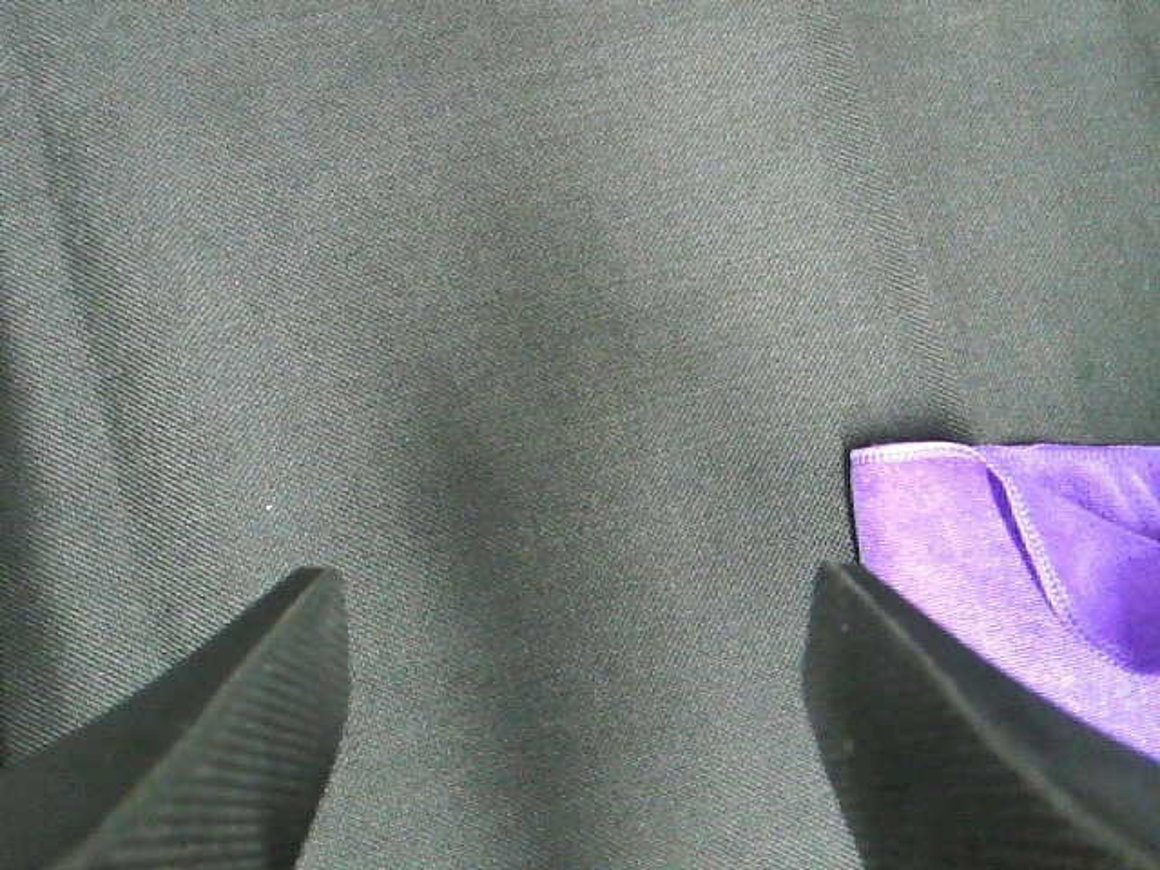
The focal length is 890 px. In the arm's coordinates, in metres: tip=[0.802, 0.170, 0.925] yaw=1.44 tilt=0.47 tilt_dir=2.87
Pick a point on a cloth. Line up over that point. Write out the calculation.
Cloth: at (1024, 548)
Where the gripper would land: (528, 545)
Gap right in the picture ~ 0.164 m
Gap up in the picture ~ 0.000 m
Picture right, in the arm's axes = (cos(yaw), sin(yaw)) = (cos(1.44), sin(1.44)) = (0.130, 0.991)
Picture up, in the arm's axes = (-sin(yaw), cos(yaw)) = (-0.991, 0.130)
Move = gap right * picture right + gap up * picture up = 0.164 * (0.130, 0.991) + 0.000 * (-0.991, 0.130) = (0.021, 0.163) m
New position = tip + move = (0.802, 0.170) + (0.021, 0.163) = (0.823, 0.333) m
Length of the move = sqrt(0.021**2 + 0.163**2) = 0.164 m
Lined up already (within 0.02 m)? 0.164 >= 0.02, so no
